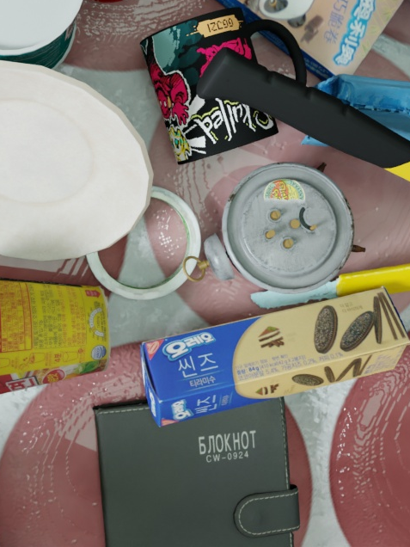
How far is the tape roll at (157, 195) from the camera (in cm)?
64.2
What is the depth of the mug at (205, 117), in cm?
61.0
